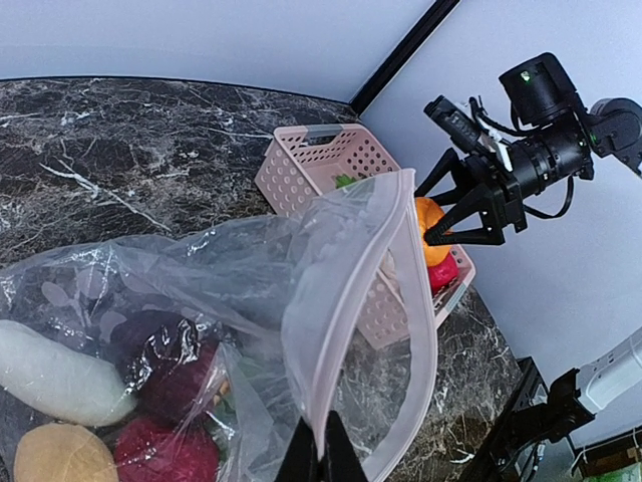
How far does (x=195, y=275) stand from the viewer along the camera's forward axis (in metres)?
0.298

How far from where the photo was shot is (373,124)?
828mm

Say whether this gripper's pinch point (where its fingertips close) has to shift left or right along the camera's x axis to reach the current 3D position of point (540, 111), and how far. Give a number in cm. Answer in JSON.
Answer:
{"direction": "right", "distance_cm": 21.9}

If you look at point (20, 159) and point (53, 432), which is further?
point (20, 159)

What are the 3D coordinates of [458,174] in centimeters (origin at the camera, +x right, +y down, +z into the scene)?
(16.1, -7.5, 35.1)

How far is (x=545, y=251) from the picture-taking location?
0.580 meters

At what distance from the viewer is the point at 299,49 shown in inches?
23.30

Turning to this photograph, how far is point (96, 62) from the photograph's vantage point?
0.398m

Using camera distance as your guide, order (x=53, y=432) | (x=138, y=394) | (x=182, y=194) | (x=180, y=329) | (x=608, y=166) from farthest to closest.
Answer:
(x=608, y=166) → (x=182, y=194) → (x=180, y=329) → (x=138, y=394) → (x=53, y=432)

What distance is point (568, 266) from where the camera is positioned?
21.54 inches

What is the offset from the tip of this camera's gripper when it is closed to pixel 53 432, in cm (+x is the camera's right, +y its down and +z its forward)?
(-16.6, 6.6, 5.8)

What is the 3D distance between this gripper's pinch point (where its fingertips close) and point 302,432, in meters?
0.017

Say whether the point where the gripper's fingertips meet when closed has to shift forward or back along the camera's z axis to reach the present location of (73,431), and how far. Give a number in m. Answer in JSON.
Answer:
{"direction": "forward", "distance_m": 0.070}

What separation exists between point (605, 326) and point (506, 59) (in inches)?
22.75

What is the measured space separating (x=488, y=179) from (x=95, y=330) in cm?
36.2

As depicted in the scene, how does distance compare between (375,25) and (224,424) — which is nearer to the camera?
(224,424)

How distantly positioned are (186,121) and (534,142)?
1.426 feet

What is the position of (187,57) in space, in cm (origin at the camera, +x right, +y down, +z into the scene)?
(-20.6, -30.4, 48.6)

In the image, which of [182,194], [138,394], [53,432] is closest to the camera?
[53,432]

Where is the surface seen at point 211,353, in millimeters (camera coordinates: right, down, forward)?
(-81, 89, 259)

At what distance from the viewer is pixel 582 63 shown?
45.2 centimetres

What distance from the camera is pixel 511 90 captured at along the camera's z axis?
0.285 m

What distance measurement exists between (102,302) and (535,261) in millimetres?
718

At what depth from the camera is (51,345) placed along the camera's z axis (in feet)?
0.624

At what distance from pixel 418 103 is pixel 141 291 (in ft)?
2.313

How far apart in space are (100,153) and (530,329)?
0.814 meters

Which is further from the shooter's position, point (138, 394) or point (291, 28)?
point (291, 28)
